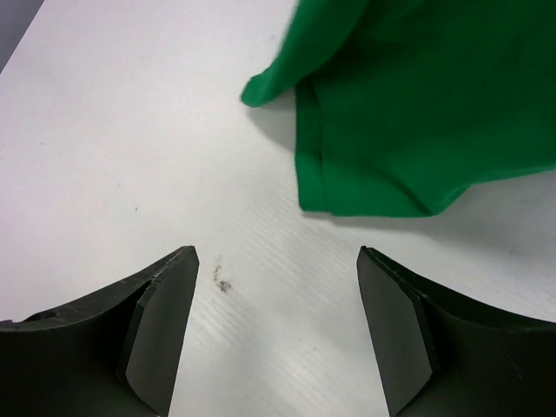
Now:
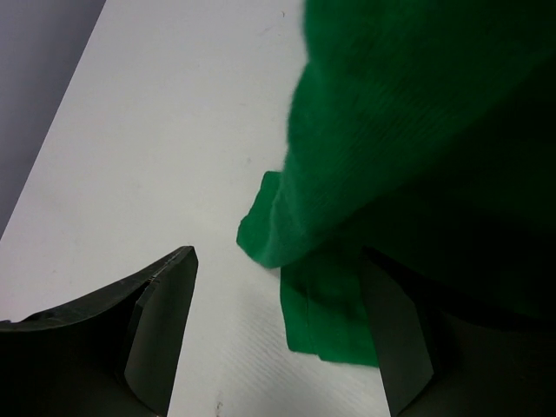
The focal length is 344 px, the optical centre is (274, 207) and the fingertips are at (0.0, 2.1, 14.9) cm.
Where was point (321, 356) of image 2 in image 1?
[333, 213]
